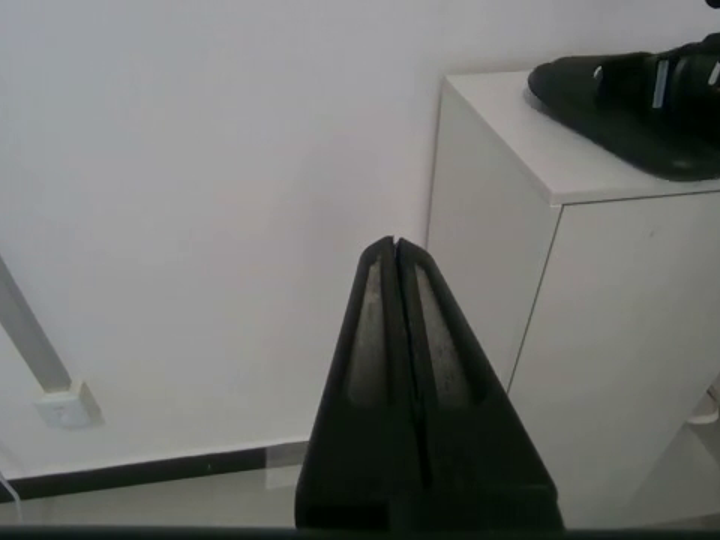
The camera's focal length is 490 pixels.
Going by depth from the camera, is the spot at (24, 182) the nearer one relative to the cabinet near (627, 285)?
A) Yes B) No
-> B
